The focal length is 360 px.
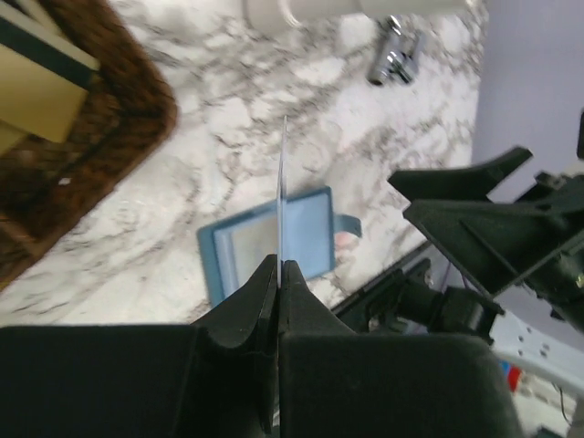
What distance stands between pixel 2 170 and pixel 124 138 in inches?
2.70

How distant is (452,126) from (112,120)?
0.559m

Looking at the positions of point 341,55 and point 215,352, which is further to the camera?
point 341,55

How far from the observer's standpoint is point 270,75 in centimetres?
31.8

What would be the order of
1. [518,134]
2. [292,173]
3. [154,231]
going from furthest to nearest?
1. [518,134]
2. [292,173]
3. [154,231]

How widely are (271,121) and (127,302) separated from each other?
0.197 m

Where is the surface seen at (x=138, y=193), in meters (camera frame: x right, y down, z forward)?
(-0.113, -0.021, 0.258)

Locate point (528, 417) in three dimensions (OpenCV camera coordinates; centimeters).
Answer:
(160.7, 133.1, 242.4)

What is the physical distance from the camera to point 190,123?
27.4 cm

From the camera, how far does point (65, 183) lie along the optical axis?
0.650ft

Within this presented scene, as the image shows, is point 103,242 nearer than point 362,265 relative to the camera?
Yes

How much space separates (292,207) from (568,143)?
0.553 m

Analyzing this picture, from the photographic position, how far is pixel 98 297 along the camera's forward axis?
0.255 meters

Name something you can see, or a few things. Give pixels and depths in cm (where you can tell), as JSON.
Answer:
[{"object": "credit card", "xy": [281, 195]}, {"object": "card holder", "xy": [310, 237], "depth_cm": 38.6}]

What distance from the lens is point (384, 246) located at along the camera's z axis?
0.541 metres

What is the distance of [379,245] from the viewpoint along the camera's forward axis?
528 millimetres

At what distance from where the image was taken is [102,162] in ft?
0.639

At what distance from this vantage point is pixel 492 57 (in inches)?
25.32
